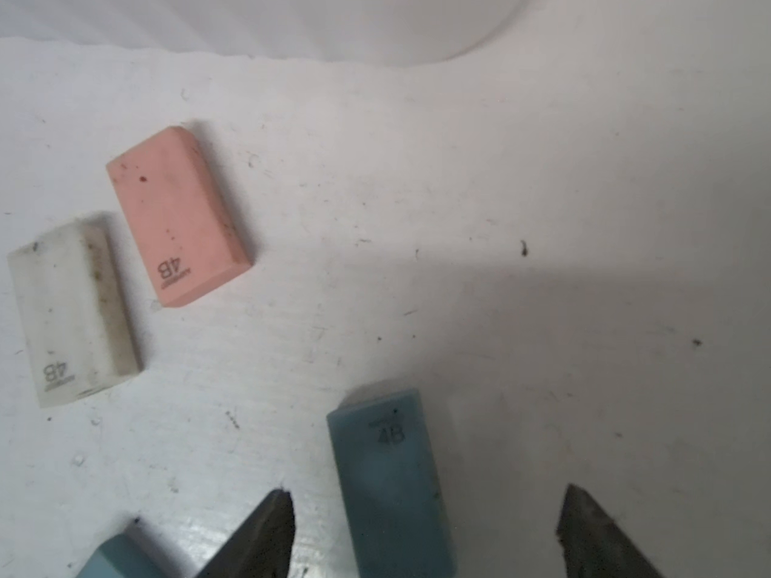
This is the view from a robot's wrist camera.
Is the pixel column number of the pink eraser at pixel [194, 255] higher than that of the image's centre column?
No.

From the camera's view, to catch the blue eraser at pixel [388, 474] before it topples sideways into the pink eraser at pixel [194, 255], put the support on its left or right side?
Left.

